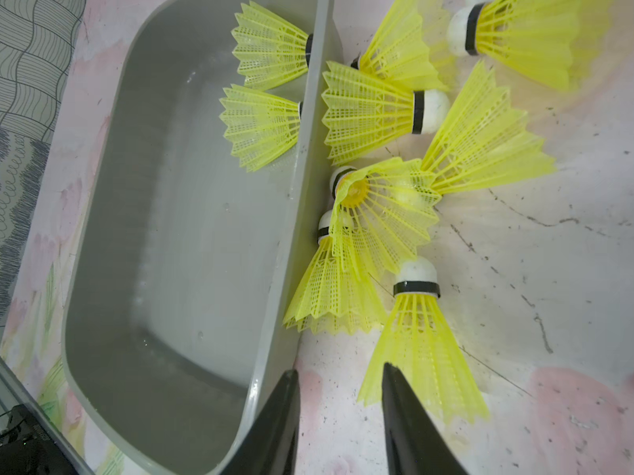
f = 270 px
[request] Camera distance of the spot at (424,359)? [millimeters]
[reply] 128 millimeters.
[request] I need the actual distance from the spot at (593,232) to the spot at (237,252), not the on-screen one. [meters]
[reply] 0.251 meters.
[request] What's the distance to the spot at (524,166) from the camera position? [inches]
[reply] 4.6 inches.
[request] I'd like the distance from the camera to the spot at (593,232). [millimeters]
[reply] 128 millimeters.
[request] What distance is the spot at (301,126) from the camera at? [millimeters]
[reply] 156 millimeters.
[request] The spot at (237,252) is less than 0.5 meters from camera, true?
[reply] Yep.
